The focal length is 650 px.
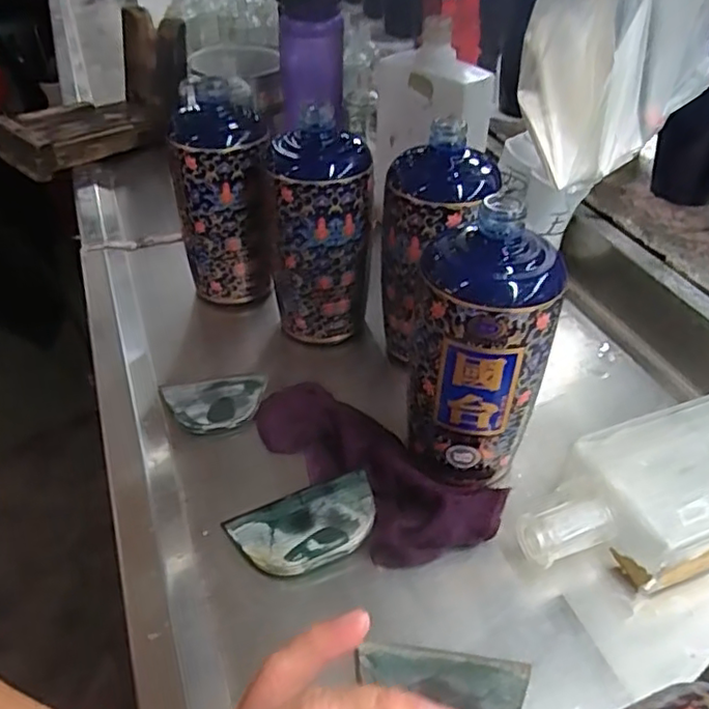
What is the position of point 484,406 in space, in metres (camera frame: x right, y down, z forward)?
(0.077, 0.031, 0.383)

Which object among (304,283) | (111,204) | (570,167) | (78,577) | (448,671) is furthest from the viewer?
(78,577)

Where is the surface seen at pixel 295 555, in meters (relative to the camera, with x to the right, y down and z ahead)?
(-0.035, 0.119, 0.387)

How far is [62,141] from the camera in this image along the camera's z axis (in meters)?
0.799

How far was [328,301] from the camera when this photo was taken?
52.1cm

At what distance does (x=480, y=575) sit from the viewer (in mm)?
390

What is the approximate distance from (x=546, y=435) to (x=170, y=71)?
28.33 inches

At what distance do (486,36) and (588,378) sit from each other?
2.173ft

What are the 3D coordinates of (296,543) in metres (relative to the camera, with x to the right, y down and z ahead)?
(-0.035, 0.114, 0.392)

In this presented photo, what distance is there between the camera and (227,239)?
550 millimetres

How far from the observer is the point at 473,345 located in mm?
357

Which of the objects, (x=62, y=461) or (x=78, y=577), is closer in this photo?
(x=78, y=577)

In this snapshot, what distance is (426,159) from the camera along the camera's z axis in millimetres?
448

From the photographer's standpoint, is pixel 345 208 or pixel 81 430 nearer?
pixel 345 208

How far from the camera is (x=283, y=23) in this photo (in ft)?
2.435

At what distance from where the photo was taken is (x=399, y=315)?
511 millimetres

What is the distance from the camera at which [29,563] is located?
1063 millimetres

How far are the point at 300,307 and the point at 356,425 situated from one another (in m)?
0.125

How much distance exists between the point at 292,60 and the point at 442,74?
265 millimetres

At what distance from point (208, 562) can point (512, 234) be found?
0.261 meters

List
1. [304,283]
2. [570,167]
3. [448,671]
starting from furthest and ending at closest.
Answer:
[304,283]
[570,167]
[448,671]

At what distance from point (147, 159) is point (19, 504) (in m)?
0.660

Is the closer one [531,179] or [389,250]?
[389,250]
